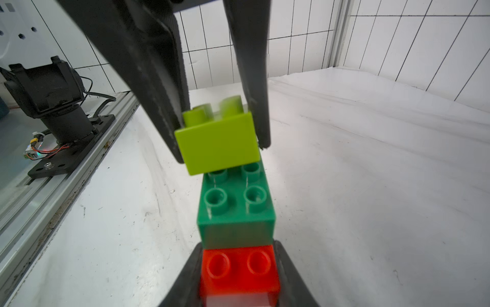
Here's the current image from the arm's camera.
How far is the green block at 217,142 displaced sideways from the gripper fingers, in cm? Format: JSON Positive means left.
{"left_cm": 1.0}
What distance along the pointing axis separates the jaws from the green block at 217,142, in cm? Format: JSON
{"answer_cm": 0.5}
